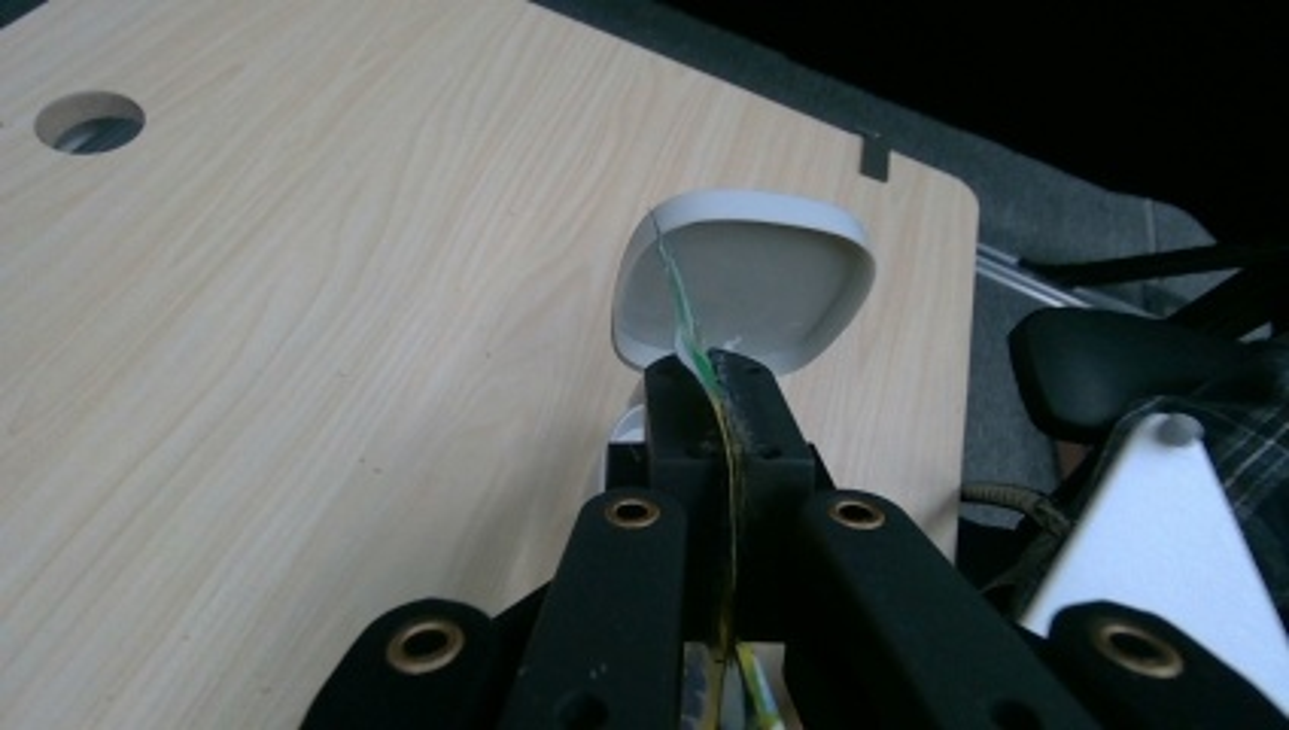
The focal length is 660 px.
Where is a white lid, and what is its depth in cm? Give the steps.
Position in the image: (761, 290)
Edges: (619, 278), (871, 283)
Apparent size = √((871 − 619)² + (283 − 278)²) = 252 px
Actual size ≈ 7.5 cm
Distance from the camera = focal length × actual size ÷ apparent size = 660 × 7.5 ÷ 252 = 19.6 cm
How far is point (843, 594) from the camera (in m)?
0.062
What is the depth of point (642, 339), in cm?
21.7
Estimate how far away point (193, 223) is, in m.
0.338
